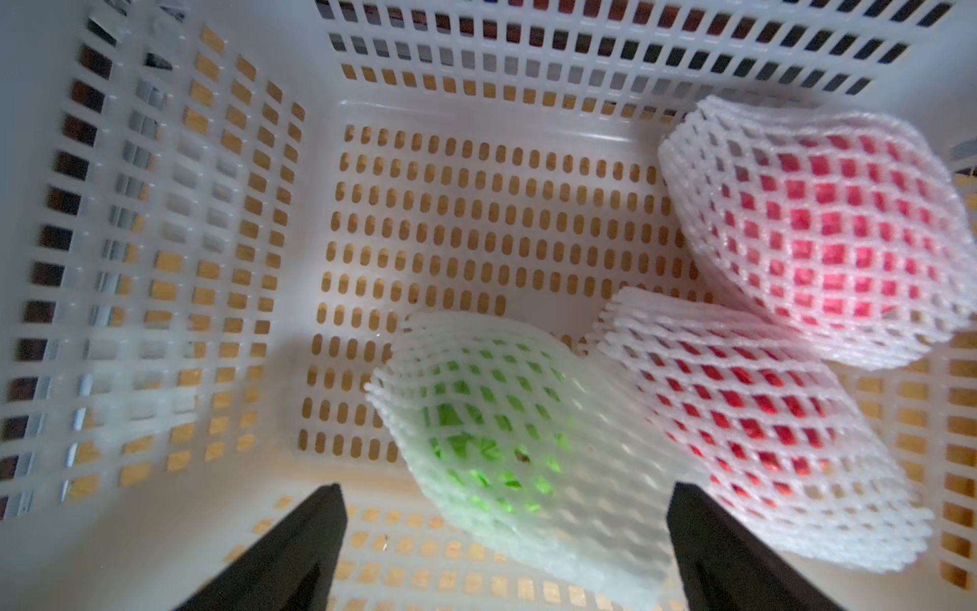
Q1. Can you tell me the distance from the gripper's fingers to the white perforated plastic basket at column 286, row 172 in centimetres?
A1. 18.0 centimetres away.

